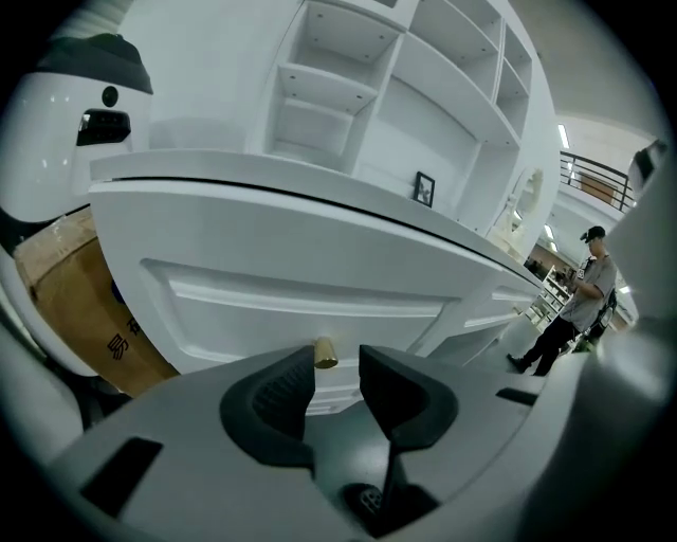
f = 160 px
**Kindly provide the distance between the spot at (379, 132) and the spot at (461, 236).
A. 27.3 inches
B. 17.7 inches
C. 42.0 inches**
A. 27.3 inches

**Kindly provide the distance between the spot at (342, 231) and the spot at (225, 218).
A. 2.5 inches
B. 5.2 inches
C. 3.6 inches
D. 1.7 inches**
A. 2.5 inches

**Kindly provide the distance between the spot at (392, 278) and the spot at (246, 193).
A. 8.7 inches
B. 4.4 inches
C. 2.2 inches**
B. 4.4 inches

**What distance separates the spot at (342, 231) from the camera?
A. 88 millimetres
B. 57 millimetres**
A. 88 millimetres

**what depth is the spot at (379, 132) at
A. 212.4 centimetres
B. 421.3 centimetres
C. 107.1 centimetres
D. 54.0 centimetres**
D. 54.0 centimetres

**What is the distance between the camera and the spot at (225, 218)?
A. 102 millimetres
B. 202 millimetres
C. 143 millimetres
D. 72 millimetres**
D. 72 millimetres

